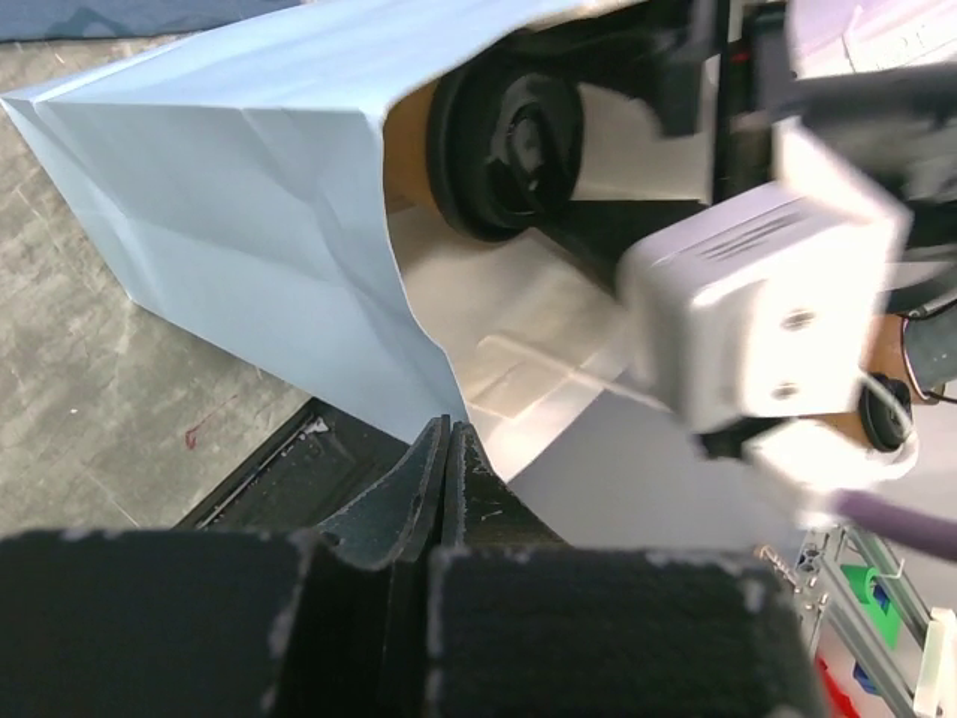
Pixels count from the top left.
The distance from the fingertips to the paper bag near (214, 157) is 10.3 centimeters.
